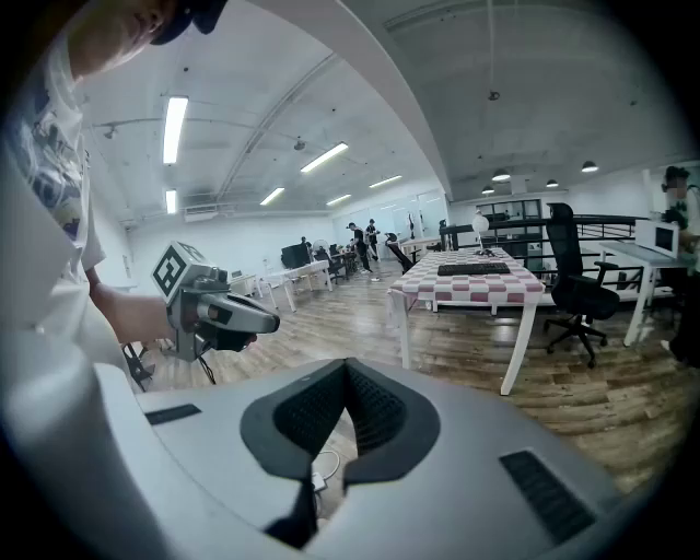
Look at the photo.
From where this photo was taken, how far away is the keyboard @ (x=475, y=269)? -> About 83 cm.
Work out how far the keyboard @ (x=475, y=269) is from point (x=302, y=261). -> About 311 cm.
Find the depth of point (x=273, y=360). -> About 164 cm.
From the camera, how far is point (x=365, y=294)? -> About 317 cm.
What is the distance between the camera and point (x=417, y=194)? -> About 543 cm.
Compared with point (x=302, y=261), is point (x=236, y=209) farther from the camera? Reply YES or NO. -> YES.
Check whether point (x=422, y=137) lies at a greater depth than point (x=234, y=200). Reply YES or NO. -> NO.
Please estimate how far point (x=365, y=294) lies from point (x=273, y=360). -> About 201 cm.
